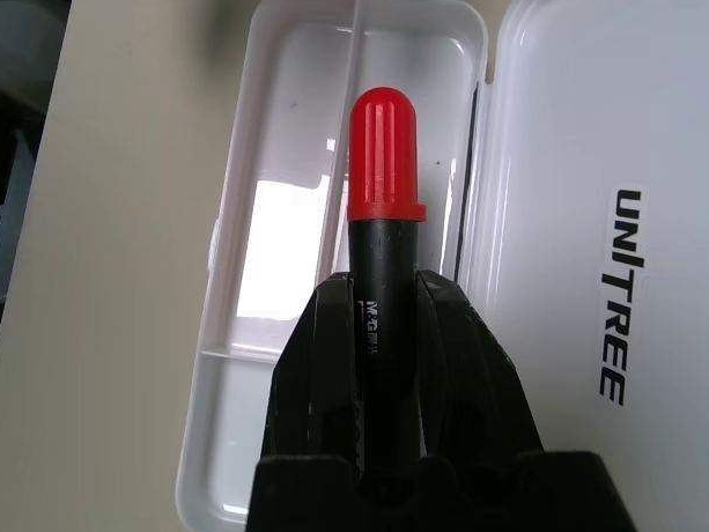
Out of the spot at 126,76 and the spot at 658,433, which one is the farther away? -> The spot at 126,76.
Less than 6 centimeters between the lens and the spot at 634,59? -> No.
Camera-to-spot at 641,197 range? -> 11.1 centimeters.
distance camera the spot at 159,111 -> 17.6 centimeters.
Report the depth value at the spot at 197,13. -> 17.8 centimeters.
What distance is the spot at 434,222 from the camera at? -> 16.4 centimeters.
